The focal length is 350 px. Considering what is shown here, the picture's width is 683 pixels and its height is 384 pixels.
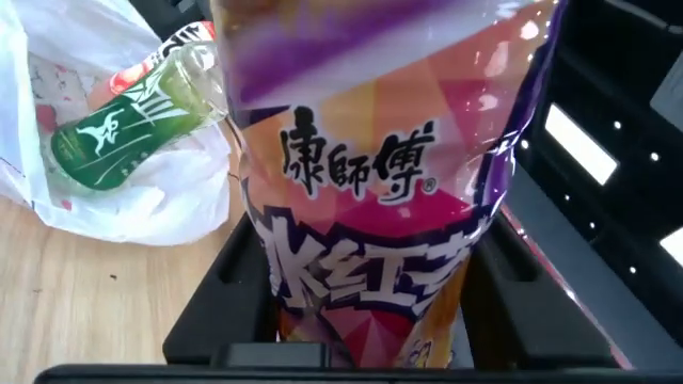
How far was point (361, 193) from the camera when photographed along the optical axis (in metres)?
0.064

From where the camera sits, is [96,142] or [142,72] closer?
[96,142]

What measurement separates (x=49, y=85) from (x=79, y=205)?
0.568ft

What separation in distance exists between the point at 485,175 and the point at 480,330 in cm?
4.2

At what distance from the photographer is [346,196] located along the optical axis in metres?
0.065

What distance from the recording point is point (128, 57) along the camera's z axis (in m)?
0.433

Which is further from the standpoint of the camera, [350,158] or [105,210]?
[105,210]

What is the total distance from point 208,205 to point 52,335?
16.7 centimetres

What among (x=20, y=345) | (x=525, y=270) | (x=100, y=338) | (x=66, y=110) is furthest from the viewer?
(x=66, y=110)

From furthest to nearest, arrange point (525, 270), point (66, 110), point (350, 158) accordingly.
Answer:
1. point (66, 110)
2. point (525, 270)
3. point (350, 158)

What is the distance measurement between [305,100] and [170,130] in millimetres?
285

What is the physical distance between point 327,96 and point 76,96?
445 millimetres

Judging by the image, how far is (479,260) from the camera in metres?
0.088

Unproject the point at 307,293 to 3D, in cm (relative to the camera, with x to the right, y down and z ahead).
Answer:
(-0.7, 2.3, 7.9)

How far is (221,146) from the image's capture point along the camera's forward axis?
1.317ft

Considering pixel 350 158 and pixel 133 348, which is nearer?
pixel 350 158

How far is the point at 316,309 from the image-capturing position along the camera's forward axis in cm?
8.1

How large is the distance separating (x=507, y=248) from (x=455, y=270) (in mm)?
20

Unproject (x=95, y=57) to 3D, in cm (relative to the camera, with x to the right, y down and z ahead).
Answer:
(-29.0, -16.1, 41.8)

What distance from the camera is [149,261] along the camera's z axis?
35.9 cm

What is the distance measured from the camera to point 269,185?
0.222 ft

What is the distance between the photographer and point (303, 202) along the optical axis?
67mm

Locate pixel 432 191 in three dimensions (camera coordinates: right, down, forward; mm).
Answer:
(17, 0, 66)
